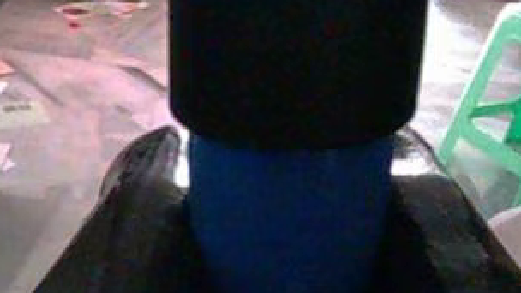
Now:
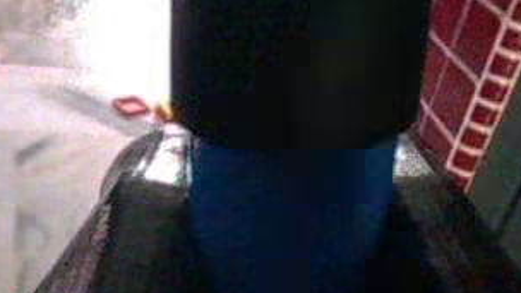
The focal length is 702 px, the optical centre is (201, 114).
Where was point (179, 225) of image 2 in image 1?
on the gripper
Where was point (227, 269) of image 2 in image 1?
on the gripper
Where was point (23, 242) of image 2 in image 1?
hidden
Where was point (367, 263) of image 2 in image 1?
on the gripper
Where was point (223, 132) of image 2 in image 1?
on the gripper
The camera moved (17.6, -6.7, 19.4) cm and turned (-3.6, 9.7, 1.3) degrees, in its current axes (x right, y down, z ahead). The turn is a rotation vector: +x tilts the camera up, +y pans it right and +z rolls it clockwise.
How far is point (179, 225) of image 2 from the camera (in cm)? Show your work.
Same point in image 1: it moves with the camera, so can't triangulate
Depth by eye ~ 7.0 cm
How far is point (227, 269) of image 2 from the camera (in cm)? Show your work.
Same point in image 1: it moves with the camera, so can't triangulate
Depth by eye ~ 6.8 cm
